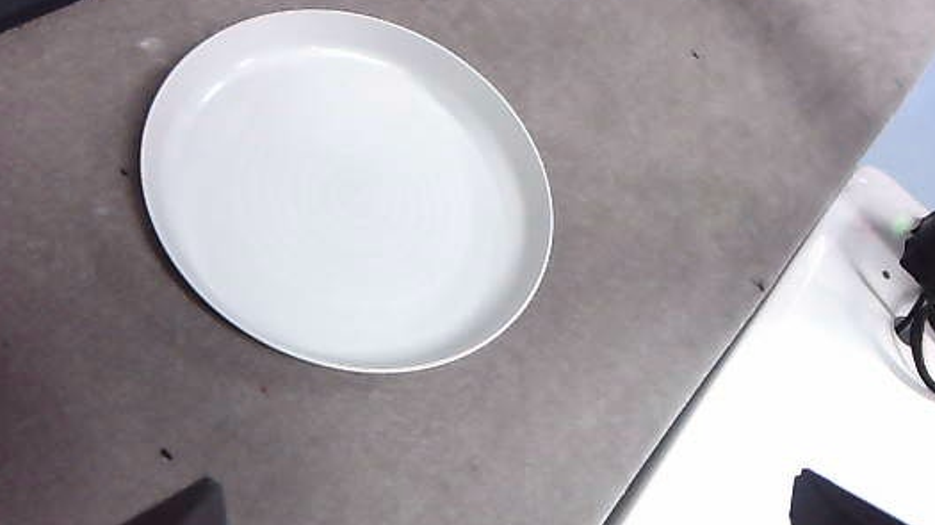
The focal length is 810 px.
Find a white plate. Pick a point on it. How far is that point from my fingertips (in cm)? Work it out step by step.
Where the fingertips would meet: at (516, 495), depth ≈ 12.3 cm
White plate: at (346, 187), depth ≈ 38.2 cm
Forward = object depth - fingertip depth = 38.2 - 12.3 = 25.9 cm
Right of the fingertips ≈ -7.8 cm
Down from the fingertips ≈ -8.4 cm
Total distance = sqrt(forward^2 + right^2 + down^2) = sqrt(25.9^2 + (-7.8)^2 + (-8.4)^2) = 28.3 cm
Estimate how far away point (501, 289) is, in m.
0.391
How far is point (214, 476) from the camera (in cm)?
31.3
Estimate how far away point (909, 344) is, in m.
0.494
